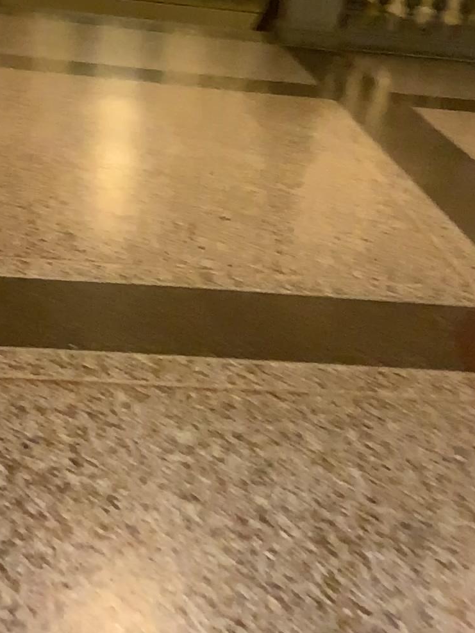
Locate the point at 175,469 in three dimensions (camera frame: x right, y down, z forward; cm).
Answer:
(-15, 37, 246)

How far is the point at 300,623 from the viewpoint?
2002mm

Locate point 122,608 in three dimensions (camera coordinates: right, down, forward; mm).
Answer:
(-221, 563, 1974)

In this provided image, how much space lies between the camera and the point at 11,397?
2.71 meters

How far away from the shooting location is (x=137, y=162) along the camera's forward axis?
4866 millimetres

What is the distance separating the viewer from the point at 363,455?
104 inches

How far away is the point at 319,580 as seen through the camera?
2.13 meters

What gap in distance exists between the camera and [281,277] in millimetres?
3672

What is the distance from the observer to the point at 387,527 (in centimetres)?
234

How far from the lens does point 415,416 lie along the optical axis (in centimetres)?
287

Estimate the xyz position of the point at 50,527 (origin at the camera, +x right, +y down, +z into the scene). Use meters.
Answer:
(-0.40, 0.45, 2.19)

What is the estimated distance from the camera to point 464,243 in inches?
173
